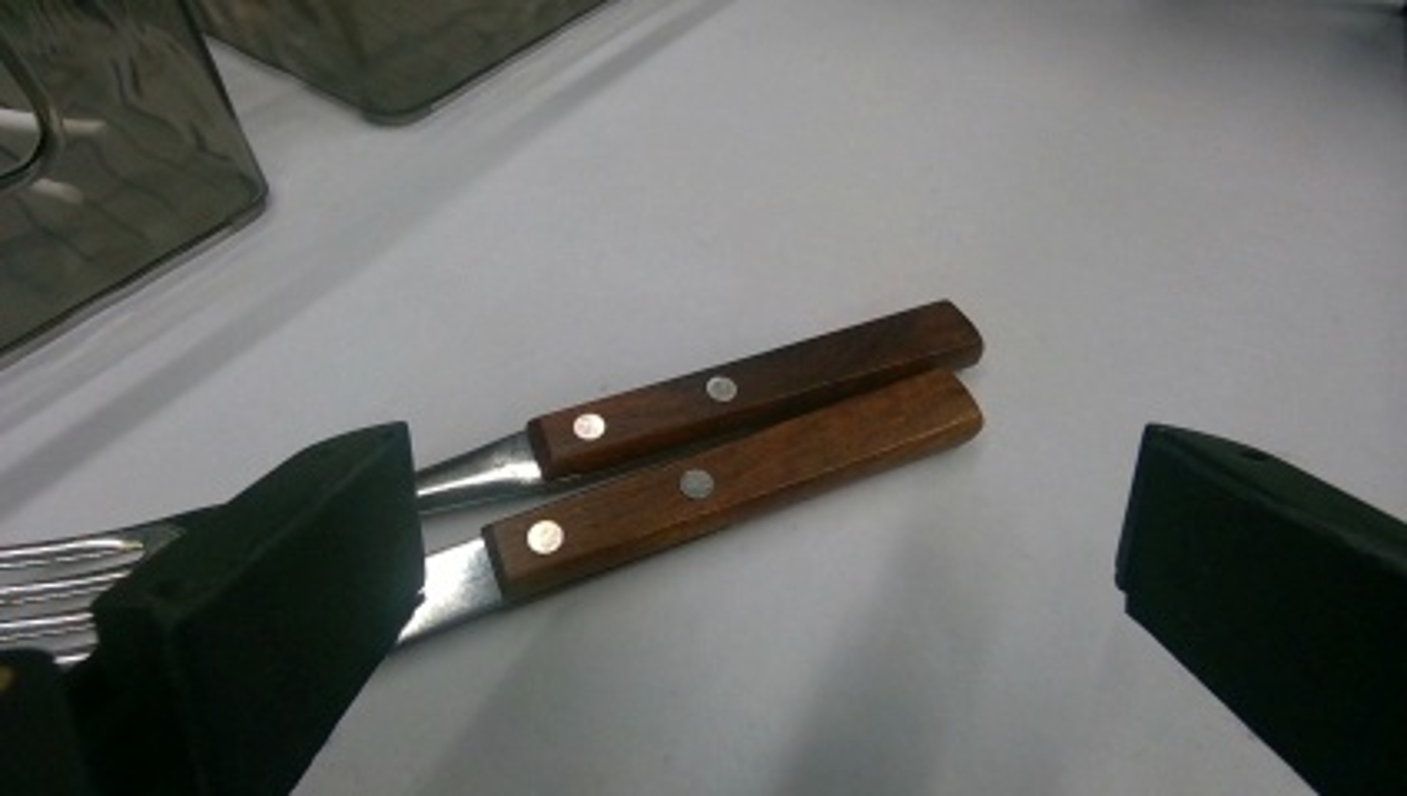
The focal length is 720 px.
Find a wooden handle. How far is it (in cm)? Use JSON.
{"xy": [652, 509], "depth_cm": 12.7}
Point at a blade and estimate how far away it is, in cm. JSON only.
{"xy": [496, 472], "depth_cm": 13.1}
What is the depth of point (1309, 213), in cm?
22.3
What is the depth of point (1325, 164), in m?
0.242
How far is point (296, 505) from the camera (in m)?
0.066
